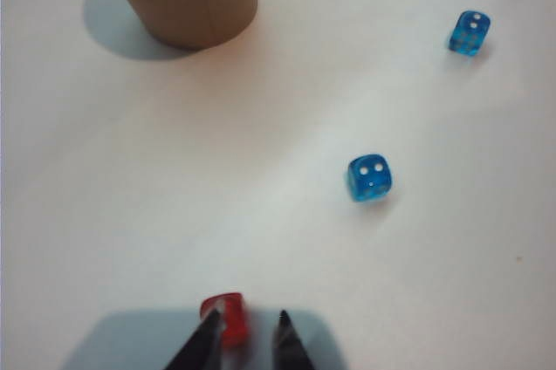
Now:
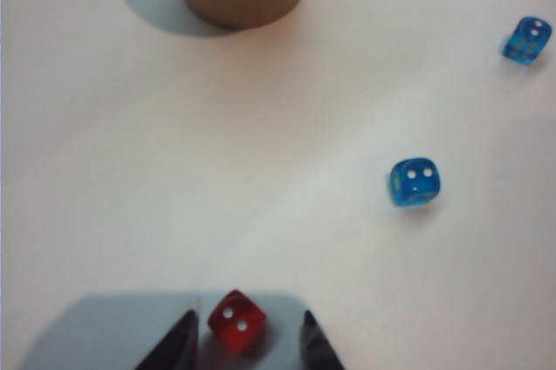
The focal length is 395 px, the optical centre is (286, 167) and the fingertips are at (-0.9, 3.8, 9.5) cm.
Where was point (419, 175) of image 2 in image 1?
[371, 171]
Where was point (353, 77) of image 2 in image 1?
[308, 83]
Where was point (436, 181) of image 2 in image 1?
[388, 174]
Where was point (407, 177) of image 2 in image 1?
[360, 174]
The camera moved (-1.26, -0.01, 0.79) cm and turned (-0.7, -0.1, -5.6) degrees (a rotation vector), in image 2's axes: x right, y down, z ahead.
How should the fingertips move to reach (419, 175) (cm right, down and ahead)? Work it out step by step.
In image 1: (371, 171)
Lens distortion: small
Without the rotation = (371, 171) rotated by (0.7, 0.1, 5.6) degrees = (371, 174)
Shift in x = 371 - 419 = -48 px
Pixels from centre = 371 - 286 = 85 px
Depth = (focal length * move right - pixels from centre * move ahead) / shift = (395 * (-1.26) - 85 * 0.79) / (-48) = (-497.7 - 67.15) / (-48) = -564.85 / (-48) = 11.8 cm
Right of the camera = (x - centre x) * depth / focal length = (419 - 286) * 11.8 / 395 = 4.0 cm
Down from the camera = (y - centre y) * depth / focal length = (175 - 167) * 11.8 / 395 = 0.2 cm
Offset = (right, down, depth) - fingertips = (4.0, 0.2, 11.8) - (-0.9, 3.8, 9.5) = (4.9, -3.6, 2.3) cm
Is that point where the fingertips would close? no
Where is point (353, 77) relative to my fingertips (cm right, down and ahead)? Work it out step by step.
In image 1: (308, 83)
Lens distortion: small
Without the rotation = (308, 83) rotated by (0.7, 0.1, 5.6) degrees = (317, 81)
Shift in x = 317 - 353 = -36 px
Pixels from centre = 317 - 286 = 31 px
Depth = (focal length * move right - pixels from centre * move ahead) / shift = (395 * (-1.26) - 31 * 0.79) / (-36) = (-497.7 - 24.49) / (-36) = -522.19 / (-36) = 14.5 cm
Right of the camera = (x - centre x) * depth / focal length = (353 - 286) * 14.5 / 395 = 2.5 cm
Down from the camera = (y - centre y) * depth / focal length = (77 - 167) * 14.5 / 395 = -3.3 cm
Offset = (right, down, depth) - fingertips = (2.5, -3.3, 14.5) - (-0.9, 3.8, 9.5) = (3.4, -7.1, 5.0) cm
Is that point where the fingertips would close? no
